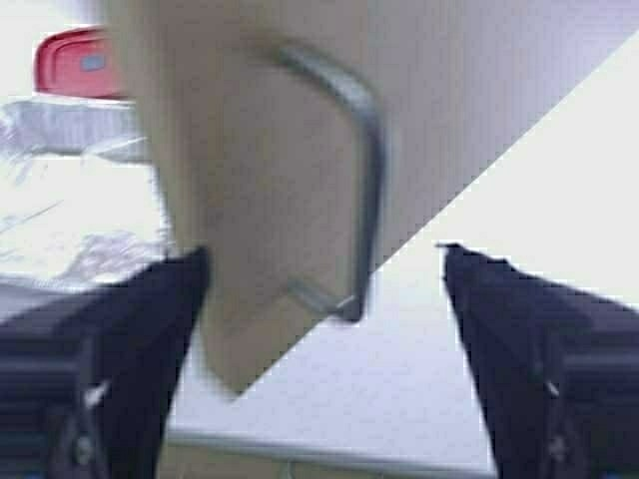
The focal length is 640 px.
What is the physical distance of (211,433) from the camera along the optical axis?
55.9 centimetres

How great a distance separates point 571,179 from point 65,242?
59.2cm

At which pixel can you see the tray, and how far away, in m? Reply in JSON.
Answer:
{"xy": [70, 191], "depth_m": 0.724}

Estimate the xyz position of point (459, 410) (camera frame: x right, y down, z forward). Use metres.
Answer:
(0.102, 0.171, 0.588)

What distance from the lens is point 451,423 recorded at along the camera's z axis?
1.904 feet

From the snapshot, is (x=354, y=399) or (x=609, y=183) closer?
(x=354, y=399)

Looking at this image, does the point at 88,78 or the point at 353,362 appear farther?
the point at 88,78

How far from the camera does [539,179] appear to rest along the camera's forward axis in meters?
0.790

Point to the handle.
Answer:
(372, 185)

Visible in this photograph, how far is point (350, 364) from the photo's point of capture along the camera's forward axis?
610 millimetres

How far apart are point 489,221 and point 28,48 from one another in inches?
26.37

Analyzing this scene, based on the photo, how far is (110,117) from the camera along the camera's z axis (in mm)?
749

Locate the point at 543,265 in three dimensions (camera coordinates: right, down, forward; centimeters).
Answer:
(21.3, 4.5, 70.3)

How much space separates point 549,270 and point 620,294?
0.077 metres

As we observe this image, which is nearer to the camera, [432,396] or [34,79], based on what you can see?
[432,396]

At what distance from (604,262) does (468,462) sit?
288 millimetres

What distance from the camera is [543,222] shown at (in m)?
0.744

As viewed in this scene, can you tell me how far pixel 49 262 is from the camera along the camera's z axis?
66.0cm

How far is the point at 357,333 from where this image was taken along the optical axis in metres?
0.629
